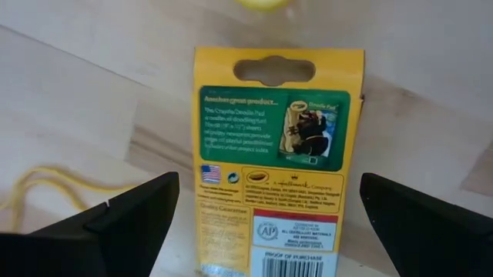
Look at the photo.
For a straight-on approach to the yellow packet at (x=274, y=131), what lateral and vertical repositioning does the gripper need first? Right by 0.1 centimeters, up by 2.3 centimeters
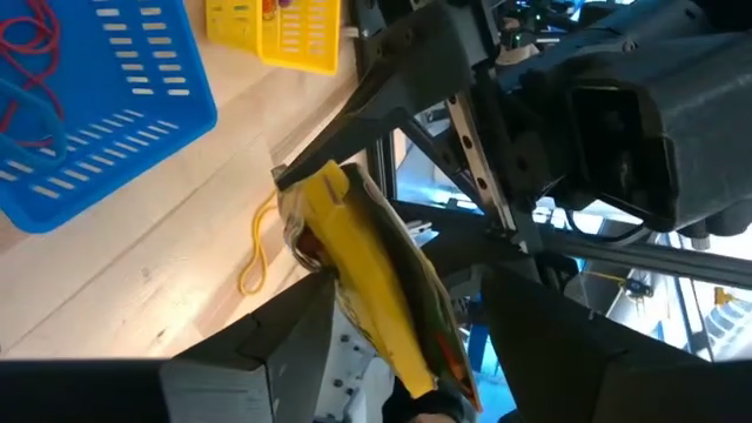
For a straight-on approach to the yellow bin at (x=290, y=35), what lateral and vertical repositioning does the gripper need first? Left by 9.2 centimeters, up by 9.1 centimeters
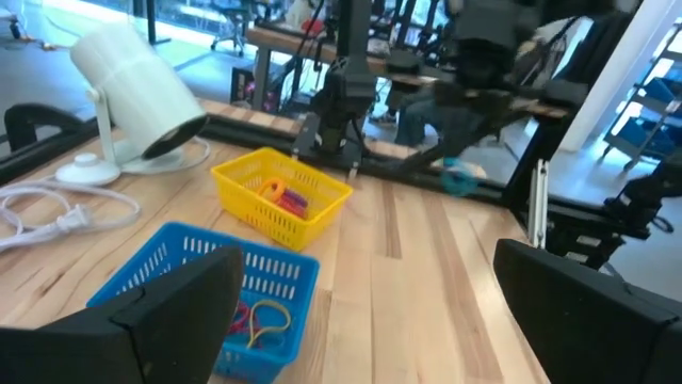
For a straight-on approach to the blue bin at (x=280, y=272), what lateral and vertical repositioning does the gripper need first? Left by 7.2 centimeters, down by 13.1 centimeters
